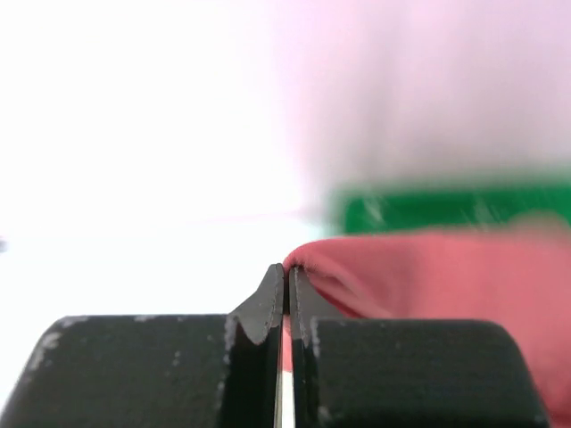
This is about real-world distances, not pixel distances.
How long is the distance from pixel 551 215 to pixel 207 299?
484 millimetres

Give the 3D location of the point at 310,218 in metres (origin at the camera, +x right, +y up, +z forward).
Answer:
(0.033, -0.006, 0.526)

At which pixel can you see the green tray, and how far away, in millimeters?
(446, 209), 425 millimeters

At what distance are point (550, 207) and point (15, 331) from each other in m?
0.92

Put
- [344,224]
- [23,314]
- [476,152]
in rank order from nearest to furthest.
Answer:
[476,152], [344,224], [23,314]

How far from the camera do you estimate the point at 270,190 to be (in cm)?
46.0

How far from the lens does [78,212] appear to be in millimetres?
565

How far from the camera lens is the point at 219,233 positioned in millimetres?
571

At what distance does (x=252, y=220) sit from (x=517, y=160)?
1.237ft

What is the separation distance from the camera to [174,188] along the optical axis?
1.528ft

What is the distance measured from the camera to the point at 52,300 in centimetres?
63.8

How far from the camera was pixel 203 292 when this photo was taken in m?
0.54

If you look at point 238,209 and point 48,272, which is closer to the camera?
point 238,209

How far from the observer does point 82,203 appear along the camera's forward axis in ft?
1.74

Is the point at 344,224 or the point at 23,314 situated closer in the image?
the point at 344,224

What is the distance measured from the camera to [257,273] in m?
0.52

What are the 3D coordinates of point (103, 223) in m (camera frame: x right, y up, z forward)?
(-0.341, -0.018, 0.608)

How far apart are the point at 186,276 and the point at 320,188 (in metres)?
0.28

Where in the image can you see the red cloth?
[428,272]
